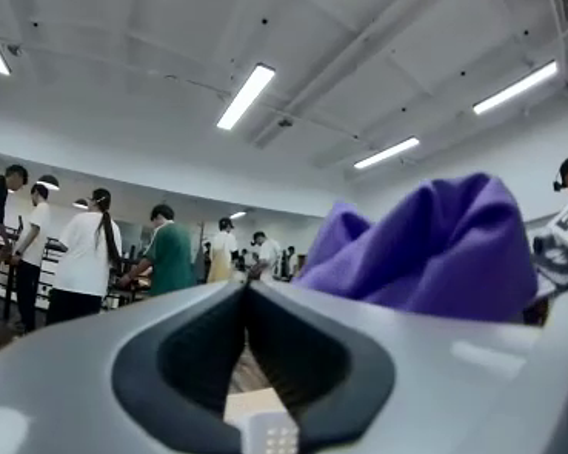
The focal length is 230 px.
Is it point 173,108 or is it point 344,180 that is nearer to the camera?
point 173,108

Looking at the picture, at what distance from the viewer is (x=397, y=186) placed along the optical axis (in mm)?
4855

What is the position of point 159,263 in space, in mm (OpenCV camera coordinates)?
(-1022, 352, 1810)

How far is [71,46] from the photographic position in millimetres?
1675

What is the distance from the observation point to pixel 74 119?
2.409m

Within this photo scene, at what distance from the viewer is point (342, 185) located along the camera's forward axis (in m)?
5.387

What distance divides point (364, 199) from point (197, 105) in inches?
163.50

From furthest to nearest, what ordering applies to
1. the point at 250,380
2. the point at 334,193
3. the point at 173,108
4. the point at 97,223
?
the point at 334,193
the point at 173,108
the point at 250,380
the point at 97,223

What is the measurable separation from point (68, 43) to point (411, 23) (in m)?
4.316

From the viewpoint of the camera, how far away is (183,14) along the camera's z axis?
169.1 centimetres

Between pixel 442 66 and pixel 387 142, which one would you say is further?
pixel 387 142

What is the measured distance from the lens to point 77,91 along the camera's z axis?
2.393 metres

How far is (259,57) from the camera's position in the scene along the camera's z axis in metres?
2.392

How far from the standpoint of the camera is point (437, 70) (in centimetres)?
242.8

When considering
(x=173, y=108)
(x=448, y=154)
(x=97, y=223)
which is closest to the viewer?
(x=97, y=223)

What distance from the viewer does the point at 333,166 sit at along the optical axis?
17.419ft

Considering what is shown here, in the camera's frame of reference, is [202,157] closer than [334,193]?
Yes

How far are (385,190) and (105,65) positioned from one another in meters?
5.806

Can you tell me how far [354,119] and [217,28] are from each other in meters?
2.562

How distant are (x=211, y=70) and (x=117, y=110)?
5.894ft

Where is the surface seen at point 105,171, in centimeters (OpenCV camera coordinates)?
(-261.3, -69.9, 272.3)

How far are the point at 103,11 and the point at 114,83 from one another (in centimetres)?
135.9

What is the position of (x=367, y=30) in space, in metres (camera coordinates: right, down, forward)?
(0.975, -1.949, 1.842)
